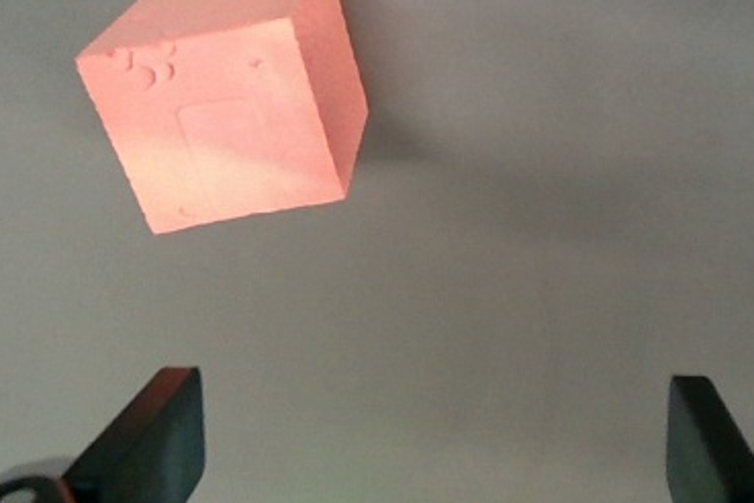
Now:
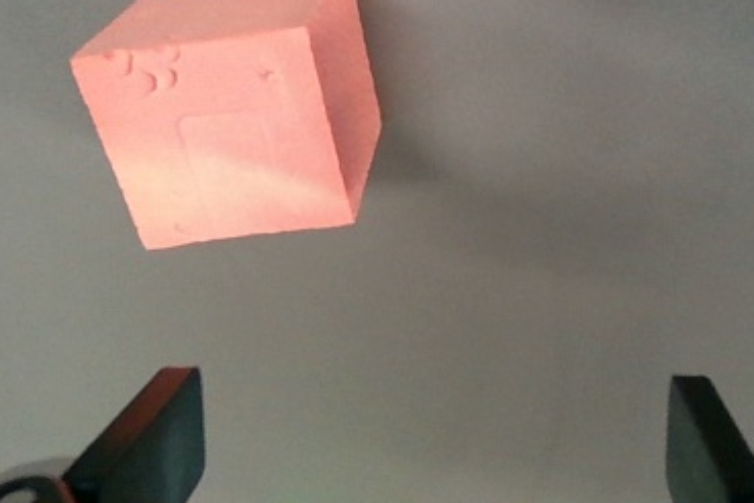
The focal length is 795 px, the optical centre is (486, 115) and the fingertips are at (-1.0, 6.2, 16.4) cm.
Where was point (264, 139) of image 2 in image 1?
[258, 124]
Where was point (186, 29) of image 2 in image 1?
[181, 26]
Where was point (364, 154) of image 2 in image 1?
[353, 136]
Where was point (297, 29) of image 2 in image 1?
[282, 21]
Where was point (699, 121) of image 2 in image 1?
[670, 93]
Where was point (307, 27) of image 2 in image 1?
[291, 18]
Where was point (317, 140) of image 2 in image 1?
[306, 123]
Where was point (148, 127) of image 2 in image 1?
[150, 118]
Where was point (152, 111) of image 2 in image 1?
[153, 102]
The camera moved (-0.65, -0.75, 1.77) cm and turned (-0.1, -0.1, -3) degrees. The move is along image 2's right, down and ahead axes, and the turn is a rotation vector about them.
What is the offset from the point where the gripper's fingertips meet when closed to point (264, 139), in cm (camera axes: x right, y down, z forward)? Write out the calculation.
In image 1: (258, 124)
Lens distortion: small
Without the rotation = (258, 124) rotated by (0.1, 0.1, 3) degrees = (259, 111)
Shift in y = 111 - 139 = -28 px
Pixels from centre = 111 - 115 = -4 px
Depth = (focal length · move down - pixels from centre · move ahead) / shift = (795 · (-0.75) - (-4) · 1.77) / (-28) = (-596.25 - (-7.08)) / (-28) = -589.17 / (-28) = 21.0 cm
Right of the camera = (x - centre x) · depth / focal length = (264 - 486) · 21.0 / 795 = -5.9 cm
Down from the camera = (y - centre y) · depth / focal length = (139 - 115) · 21.0 / 795 = 0.6 cm
Offset = (right, down, depth) - fingertips = (-5.9, 0.6, 21.0) - (-1.0, 6.2, 16.4) = (-4.9, -5.6, 4.6) cm
Between the fingers? no
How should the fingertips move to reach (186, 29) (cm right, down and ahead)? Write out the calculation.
In image 1: (181, 26)
Lens distortion: small
Without the rotation = (181, 26) rotated by (0.1, 0.1, 3) degrees = (188, 9)
Shift in y = 9 - 29 = -20 px
Pixels from centre = 9 - 115 = -106 px
Depth = (focal length · move down - pixels from centre · move ahead) / shift = (795 · (-0.75) - (-106) · 1.77) / (-20) = (-596.25 - (-187.62)) / (-20) = -408.63 / (-20) = 20.4 cm
Right of the camera = (x - centre x) · depth / focal length = (186 - 486) · 20.4 / 795 = -7.7 cm
Down from the camera = (y - centre y) · depth / focal length = (29 - 115) · 20.4 / 795 = -2.2 cm
Offset = (right, down, depth) - fingertips = (-7.7, -2.2, 20.4) - (-1.0, 6.2, 16.4) = (-6.7, -8.4, 4.0) cm
Between the fingers? no
